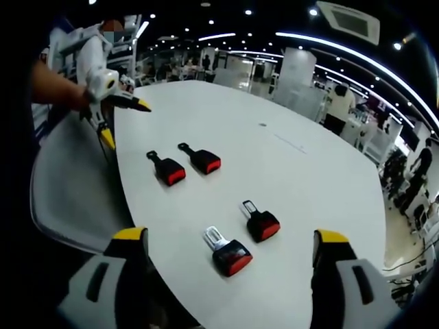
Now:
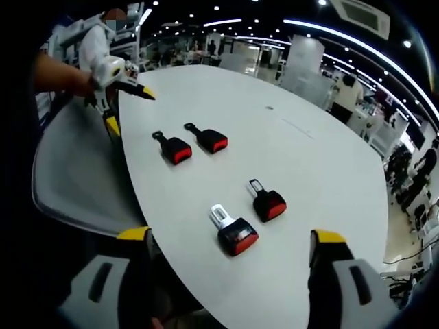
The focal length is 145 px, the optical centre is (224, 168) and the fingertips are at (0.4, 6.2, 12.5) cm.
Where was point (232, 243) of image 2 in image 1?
[227, 264]
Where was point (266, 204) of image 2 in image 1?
[260, 225]
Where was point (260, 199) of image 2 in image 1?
[254, 220]
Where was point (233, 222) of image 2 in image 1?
[227, 244]
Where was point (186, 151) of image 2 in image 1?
[180, 172]
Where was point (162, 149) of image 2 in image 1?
[156, 169]
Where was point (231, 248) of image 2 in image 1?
[226, 269]
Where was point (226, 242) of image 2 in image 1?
[221, 264]
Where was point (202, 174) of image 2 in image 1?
[196, 196]
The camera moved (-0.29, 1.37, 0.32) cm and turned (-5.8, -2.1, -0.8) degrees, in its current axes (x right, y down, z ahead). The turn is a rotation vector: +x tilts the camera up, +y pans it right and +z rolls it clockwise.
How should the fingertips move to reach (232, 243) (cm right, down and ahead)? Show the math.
Same point in image 1: (227, 264)
Lens distortion: too large to triangulate
Depth by eye ~ 18.4 cm
Right of the camera ~ 1.2 cm
Down from the camera ~ 10.6 cm
From the fingertips = (right, down, depth) - fingertips = (1.2, 10.6, 18.4) - (0.4, 6.2, 12.5) = (0.8, 4.4, 5.9) cm
Between the fingers? no
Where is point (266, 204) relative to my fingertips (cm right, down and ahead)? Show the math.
Same point in image 1: (260, 225)
Lens distortion: small
Without the rotation = (260, 225) rotated by (5.8, 2.1, 0.8) degrees = (264, 210)
Parallax in y = 210 - 204 = 6 px, too small to triangulate
Depth by eye ~ 23.3 cm
Right of the camera ~ 7.1 cm
Down from the camera ~ 6.2 cm
From the fingertips = (right, down, depth) - fingertips = (7.1, 6.2, 23.3) - (0.4, 6.2, 12.5) = (6.7, 0.0, 10.8) cm
Between the fingers? no
